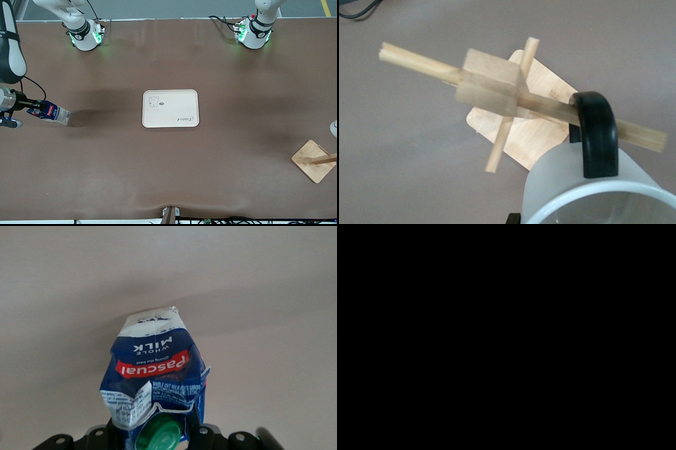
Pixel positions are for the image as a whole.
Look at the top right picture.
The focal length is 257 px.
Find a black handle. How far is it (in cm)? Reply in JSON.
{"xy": [595, 132], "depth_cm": 11.5}
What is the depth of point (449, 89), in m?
0.45
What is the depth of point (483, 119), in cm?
44.6
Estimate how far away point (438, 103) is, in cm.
45.5
